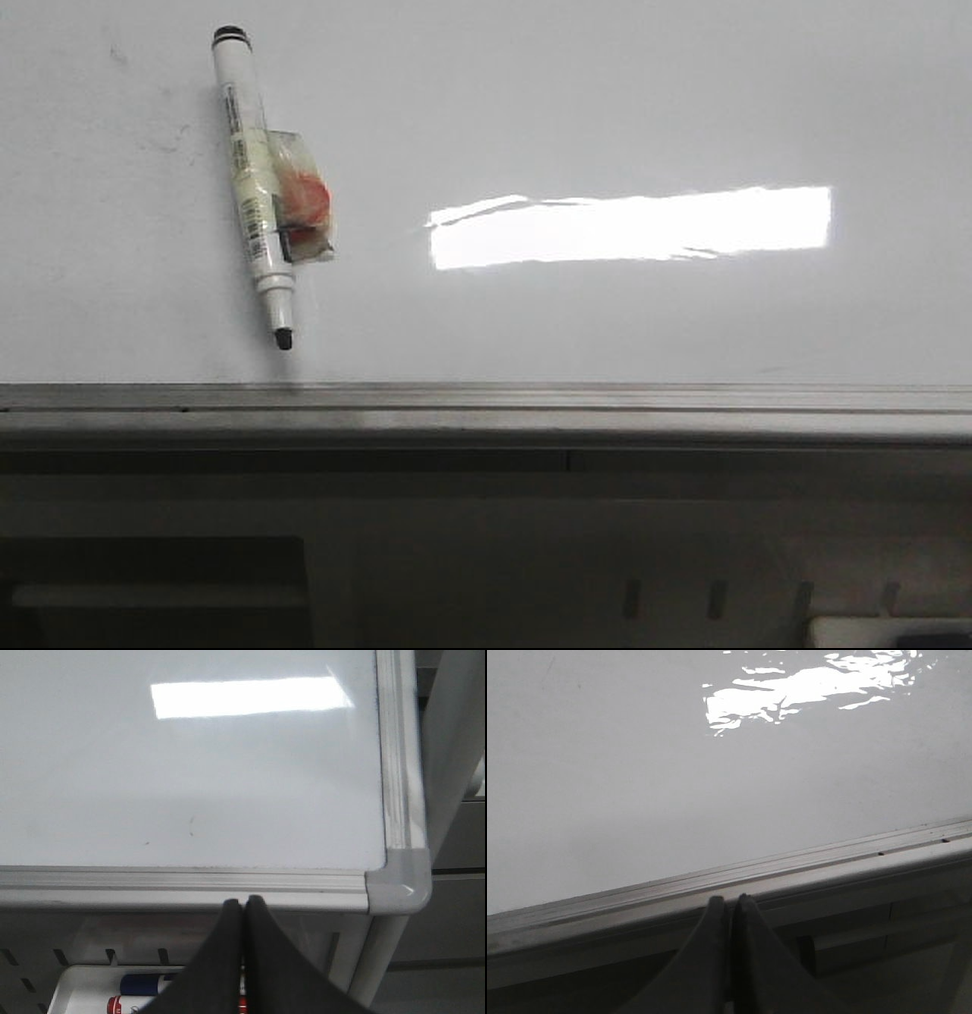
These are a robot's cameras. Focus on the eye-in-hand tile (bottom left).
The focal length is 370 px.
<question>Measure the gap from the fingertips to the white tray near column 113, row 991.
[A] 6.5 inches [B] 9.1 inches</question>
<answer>B</answer>
